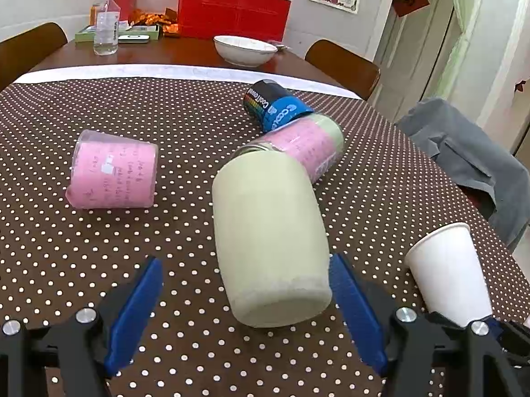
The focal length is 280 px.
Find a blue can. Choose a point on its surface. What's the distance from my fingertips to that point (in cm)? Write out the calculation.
Where the fingertips would meet: pixel (243, 260), depth ~ 13.1 cm
Blue can: pixel (268, 101), depth ~ 35.2 cm
Ahead = object depth - fingertip depth = 35.2 - 13.1 = 22.1 cm
Right of the fingertips ~ 3.2 cm
Down from the fingertips ~ -14.7 cm
Straight-line distance = sqrt(ahead**2 + right**2 + down**2) = sqrt(22.1**2 + 3.2**2 + (-14.7)**2) = 26.7 cm
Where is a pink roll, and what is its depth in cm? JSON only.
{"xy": [114, 171], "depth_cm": 19.9}
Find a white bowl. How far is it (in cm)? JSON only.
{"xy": [245, 52], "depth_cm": 62.4}
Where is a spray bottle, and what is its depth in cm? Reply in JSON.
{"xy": [106, 9], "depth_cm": 54.3}
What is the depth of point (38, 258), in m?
0.17
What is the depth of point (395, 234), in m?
0.28
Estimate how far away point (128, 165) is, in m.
0.20
